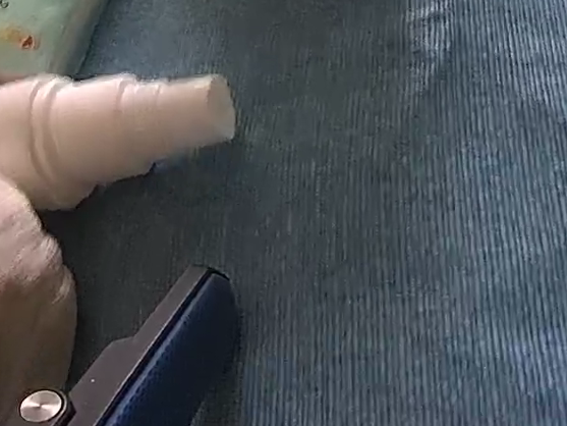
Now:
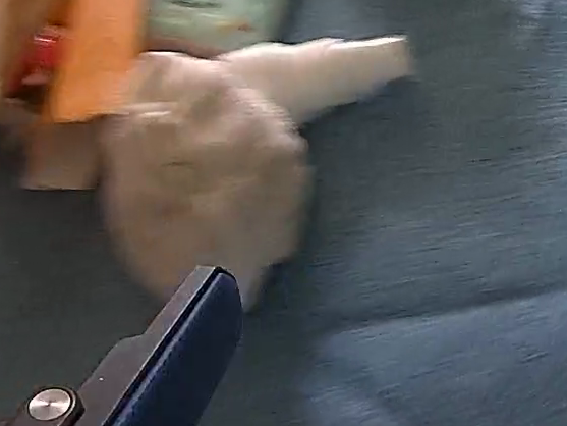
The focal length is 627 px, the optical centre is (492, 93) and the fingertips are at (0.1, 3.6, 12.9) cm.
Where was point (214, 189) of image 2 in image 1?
out of view
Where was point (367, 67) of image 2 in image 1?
[169, 126]
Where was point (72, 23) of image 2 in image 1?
out of view
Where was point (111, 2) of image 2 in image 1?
out of view
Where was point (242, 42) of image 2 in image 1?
[18, 68]
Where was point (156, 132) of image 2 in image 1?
out of view
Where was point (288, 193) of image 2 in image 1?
[32, 333]
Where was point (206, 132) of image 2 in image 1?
out of view
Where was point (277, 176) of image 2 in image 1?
[4, 325]
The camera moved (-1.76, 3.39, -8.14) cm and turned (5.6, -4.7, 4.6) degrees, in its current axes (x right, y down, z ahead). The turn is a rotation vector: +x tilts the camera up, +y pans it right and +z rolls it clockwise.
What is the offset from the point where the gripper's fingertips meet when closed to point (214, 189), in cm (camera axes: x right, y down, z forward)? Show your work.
In image 1: out of view, so can't triangulate
Estimated depth ≈ 15.0 cm
Right of the camera ≈ -7.2 cm
Down from the camera ≈ 2.5 cm
From the fingertips = (right, down, depth) - fingertips = (-7.2, 2.5, 15.0) - (0.1, 3.6, 12.9) = (-7.3, -1.1, 2.1) cm
Is that point where the fingertips would close? no
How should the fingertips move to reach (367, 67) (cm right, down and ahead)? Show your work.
In image 1: (169, 126)
Lens distortion: significant, but it mostly cancels in the depth
Without the rotation = (169, 126) rotated by (-5.6, 4.7, -4.6) degrees = (234, 209)
Parallax in y = 209 - 67 = 142 px
Pixels from centre = 209 - 93 = 116 px
Depth = (focal length * move down - pixels from centre * move ahead) / parallax = (627 * 3.39 - 116 * (-8.14)) / 142 = (2125.53 - (-944.24)) / 142 = 3069.77 / 142 = 21.6 cm
Right of the camera = (x - centre x) * depth / focal length = (367 - 492) * 21.6 / 627 = -4.3 cm
Down from the camera = (y - centre y) * depth / focal length = (67 - 93) * 21.6 / 627 = -0.9 cm
From the fingertips = (right, down, depth) - fingertips = (-4.3, -0.9, 21.6) - (0.1, 3.6, 12.9) = (-4.4, -4.5, 8.7) cm
Is that point where the fingertips would close? no
